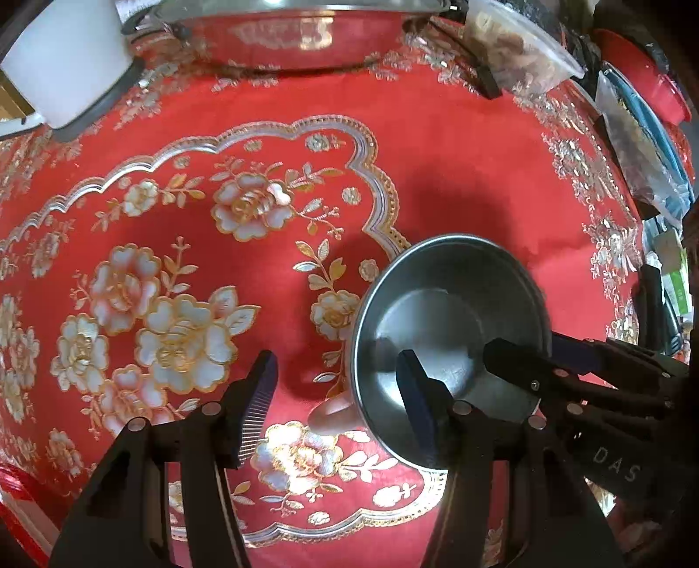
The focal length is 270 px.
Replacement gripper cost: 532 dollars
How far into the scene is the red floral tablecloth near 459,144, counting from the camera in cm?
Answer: 17.3
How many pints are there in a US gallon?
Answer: There are 8 pints in a US gallon.
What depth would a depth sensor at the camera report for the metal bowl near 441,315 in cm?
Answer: 13.7
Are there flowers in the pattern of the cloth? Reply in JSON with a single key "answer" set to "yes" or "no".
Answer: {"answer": "yes"}
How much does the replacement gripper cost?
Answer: 532 dollars
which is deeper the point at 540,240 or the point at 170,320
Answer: point at 540,240
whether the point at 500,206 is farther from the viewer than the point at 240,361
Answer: yes
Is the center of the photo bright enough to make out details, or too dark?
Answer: Bright enough
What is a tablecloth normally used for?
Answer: Covering and protecting a table
